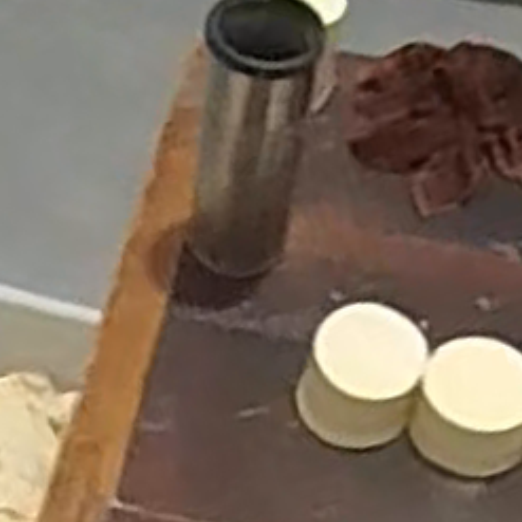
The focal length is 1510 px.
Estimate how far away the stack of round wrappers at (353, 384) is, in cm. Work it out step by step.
Edge pixels: (383, 303), (335, 447)
Real size ≈ 9.5 cm
Apparent size = √((383 - 335)² + (447 - 303)²) = 152 px
Depth = focal length · real size / apparent size = 1510 · 9.5 / 152 = 94.4 cm
